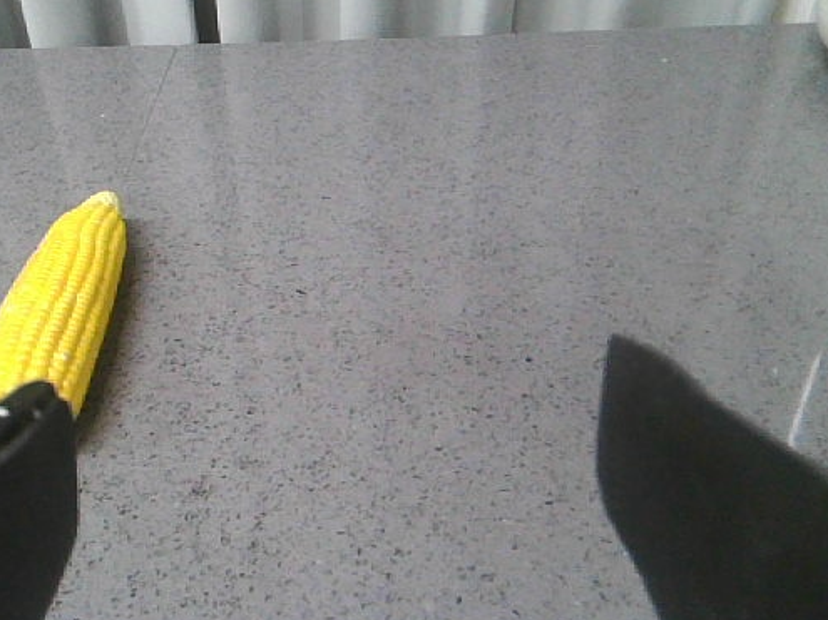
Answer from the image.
Input: teleop check: sideways distance from claw to the corn? Answer in a sentence.
Output: My estimate is 12.8 cm to the left.
